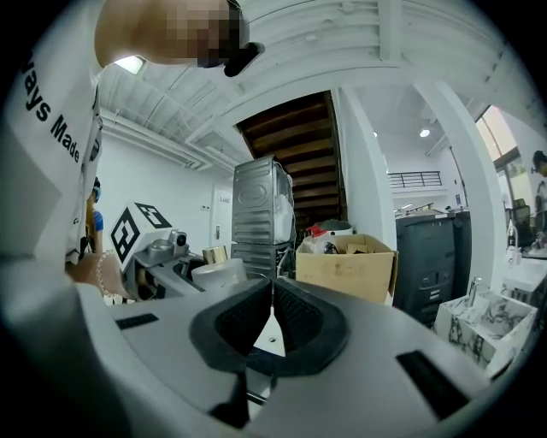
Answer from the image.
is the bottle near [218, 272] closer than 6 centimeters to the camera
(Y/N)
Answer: N
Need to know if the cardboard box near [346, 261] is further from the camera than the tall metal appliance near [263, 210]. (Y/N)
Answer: N
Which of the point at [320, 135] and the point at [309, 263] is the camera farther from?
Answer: point at [320, 135]
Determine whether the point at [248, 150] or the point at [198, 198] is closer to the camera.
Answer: point at [248, 150]
